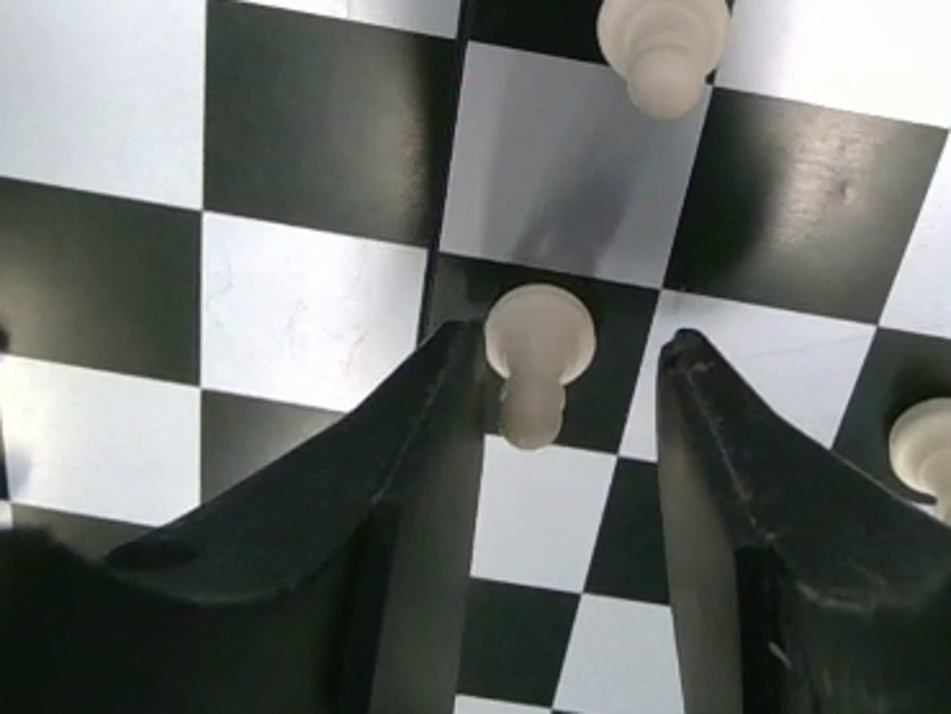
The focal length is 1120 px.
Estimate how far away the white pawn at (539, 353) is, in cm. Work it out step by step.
True size ≈ 2.3 cm
Edge pixels: (539, 283), (539, 448)
Apparent size = 448 − 283 = 165 px
Depth = focal length × true size / apparent size = 1120 × 2.3 / 165 = 15.6 cm
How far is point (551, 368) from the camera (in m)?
0.152
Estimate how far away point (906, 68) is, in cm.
14.0
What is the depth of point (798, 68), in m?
0.141
